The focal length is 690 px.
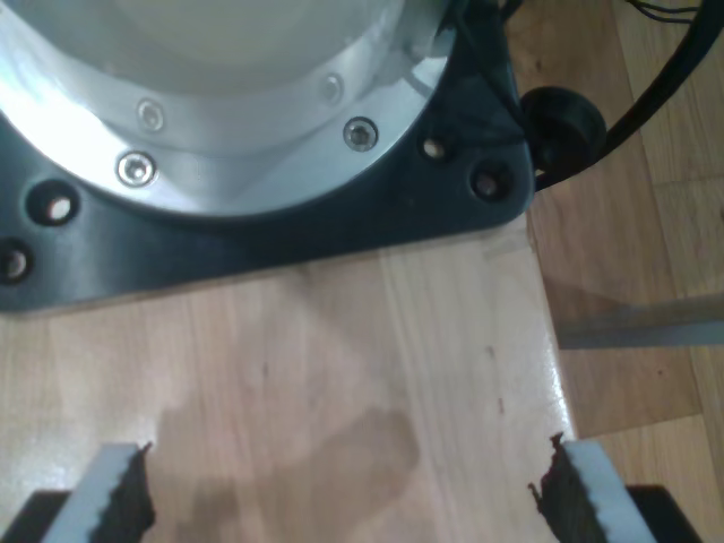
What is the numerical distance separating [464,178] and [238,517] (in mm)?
103

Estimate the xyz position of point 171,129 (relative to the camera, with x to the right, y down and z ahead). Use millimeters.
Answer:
(-42, -33, 153)

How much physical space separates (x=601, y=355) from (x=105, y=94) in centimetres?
87.2

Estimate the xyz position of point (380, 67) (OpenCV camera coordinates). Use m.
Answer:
(0.004, -0.050, 0.166)

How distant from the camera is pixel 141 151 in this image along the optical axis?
0.161m

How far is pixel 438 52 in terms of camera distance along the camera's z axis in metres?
0.171

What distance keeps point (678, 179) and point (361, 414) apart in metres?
0.928

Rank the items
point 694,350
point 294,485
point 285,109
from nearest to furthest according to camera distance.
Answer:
point 285,109 < point 294,485 < point 694,350

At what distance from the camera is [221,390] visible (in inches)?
6.80

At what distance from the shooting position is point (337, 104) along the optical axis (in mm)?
163

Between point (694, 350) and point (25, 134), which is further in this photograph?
point (694, 350)

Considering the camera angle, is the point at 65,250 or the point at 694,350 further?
the point at 694,350

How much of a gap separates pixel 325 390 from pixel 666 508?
8.9cm

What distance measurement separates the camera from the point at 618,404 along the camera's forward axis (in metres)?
0.917

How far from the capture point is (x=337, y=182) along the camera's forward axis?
0.547 feet

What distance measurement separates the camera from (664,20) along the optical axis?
102.6 cm

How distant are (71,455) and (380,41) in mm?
121

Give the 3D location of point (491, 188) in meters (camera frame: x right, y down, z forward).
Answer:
(0.034, -0.024, 0.186)

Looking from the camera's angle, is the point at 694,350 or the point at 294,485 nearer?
the point at 294,485

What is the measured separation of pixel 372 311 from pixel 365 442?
3.3 cm

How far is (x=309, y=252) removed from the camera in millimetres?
175

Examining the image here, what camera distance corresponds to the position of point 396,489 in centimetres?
17.5

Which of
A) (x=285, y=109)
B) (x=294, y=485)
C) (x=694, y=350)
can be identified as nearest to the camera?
(x=285, y=109)
